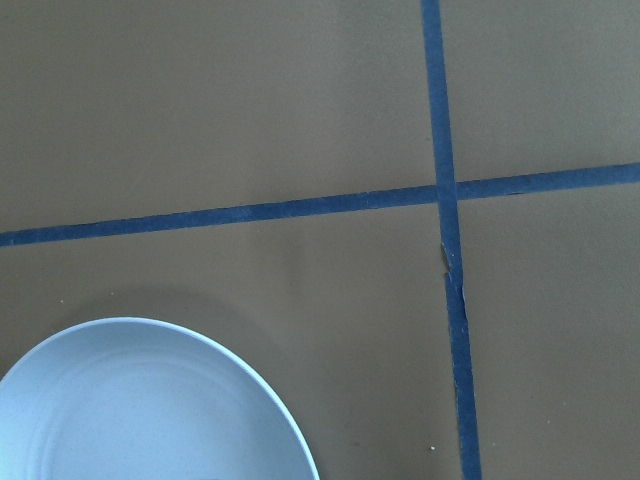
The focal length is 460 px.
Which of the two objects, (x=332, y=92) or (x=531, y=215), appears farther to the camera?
(x=332, y=92)

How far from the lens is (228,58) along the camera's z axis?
288 mm

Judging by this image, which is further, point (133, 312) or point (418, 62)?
point (133, 312)

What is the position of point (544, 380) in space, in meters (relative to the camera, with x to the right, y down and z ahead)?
(0.121, 0.077, 0.250)

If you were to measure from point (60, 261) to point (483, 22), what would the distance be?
302mm

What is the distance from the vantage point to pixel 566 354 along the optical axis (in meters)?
0.248

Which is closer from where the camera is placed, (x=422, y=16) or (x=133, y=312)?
(x=422, y=16)

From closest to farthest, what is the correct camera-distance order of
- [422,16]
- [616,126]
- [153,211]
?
[616,126], [422,16], [153,211]

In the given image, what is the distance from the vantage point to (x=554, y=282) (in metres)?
0.250

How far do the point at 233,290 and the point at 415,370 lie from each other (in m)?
0.118

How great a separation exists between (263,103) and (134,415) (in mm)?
210

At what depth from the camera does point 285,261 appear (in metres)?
0.279

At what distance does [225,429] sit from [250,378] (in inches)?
1.66

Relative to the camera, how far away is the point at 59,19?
0.312 metres

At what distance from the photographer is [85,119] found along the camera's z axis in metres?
0.307

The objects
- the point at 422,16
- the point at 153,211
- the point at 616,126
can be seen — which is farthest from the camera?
the point at 153,211

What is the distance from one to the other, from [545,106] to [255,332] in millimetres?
210

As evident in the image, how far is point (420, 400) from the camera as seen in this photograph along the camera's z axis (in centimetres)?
26.2

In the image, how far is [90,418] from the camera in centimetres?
29.3

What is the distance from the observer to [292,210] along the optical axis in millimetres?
278

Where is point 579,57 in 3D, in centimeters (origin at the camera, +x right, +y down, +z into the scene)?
(14.0, -9.8, 24.9)

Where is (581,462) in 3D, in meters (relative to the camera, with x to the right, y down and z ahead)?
(0.139, 0.120, 0.246)

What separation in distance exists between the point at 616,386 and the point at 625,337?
2.6cm
